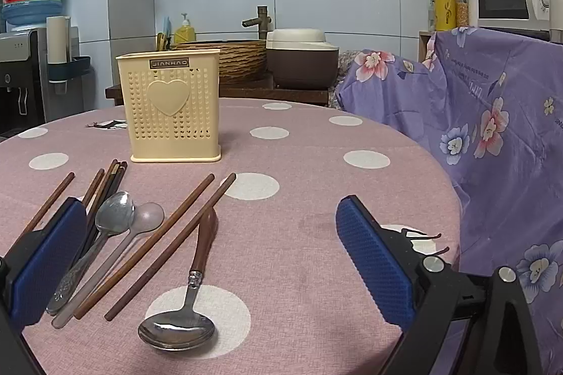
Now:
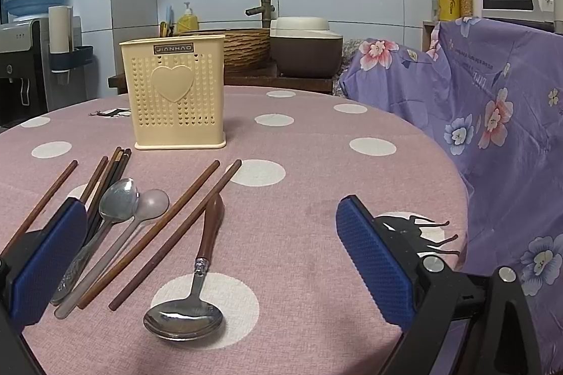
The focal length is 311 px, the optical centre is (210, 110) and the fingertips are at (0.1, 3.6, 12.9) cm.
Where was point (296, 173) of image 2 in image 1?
[290, 186]
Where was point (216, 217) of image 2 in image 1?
[210, 230]
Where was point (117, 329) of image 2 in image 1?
[112, 338]
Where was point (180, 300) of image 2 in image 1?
[174, 311]
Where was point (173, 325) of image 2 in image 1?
[167, 336]
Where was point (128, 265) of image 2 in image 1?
[123, 276]
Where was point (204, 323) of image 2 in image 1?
[197, 334]
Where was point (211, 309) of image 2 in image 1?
[203, 321]
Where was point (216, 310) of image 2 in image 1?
[208, 322]
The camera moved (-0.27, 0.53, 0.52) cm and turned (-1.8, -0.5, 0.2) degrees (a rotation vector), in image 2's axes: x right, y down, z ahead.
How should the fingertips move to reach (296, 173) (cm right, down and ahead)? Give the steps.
Match in image 1: (290, 186)
Lens distortion: small
Corrected for the turn = (290, 186) rotated by (1.8, 0.5, -0.2) degrees = (293, 176)
Disparity in x = 293 − 296 = -3 px, too small to triangulate
Estimated depth ≈ 35.1 cm
Right of the camera ≈ 10.1 cm
Down from the camera ≈ 7.4 cm
Offset = (right, down, depth) − fingertips = (10.1, 7.4, 35.1) − (0.1, 3.6, 12.9) = (10.0, 3.8, 22.2) cm
Would the fingertips close on that exact spot? no
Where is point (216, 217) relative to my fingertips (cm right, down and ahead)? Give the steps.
Match in image 1: (210, 230)
Lens distortion: small
Corrected for the turn = (210, 230) rotated by (1.8, 0.5, -0.2) degrees = (213, 219)
Disparity in x = 213 − 216 = -3 px, too small to triangulate
Estimated depth ≈ 26.5 cm
Right of the camera ≈ 0.5 cm
Down from the camera ≈ 9.5 cm
Offset = (right, down, depth) − fingertips = (0.5, 9.5, 26.5) − (0.1, 3.6, 12.9) = (0.4, 5.9, 13.6) cm
Would the fingertips close on that exact spot? no
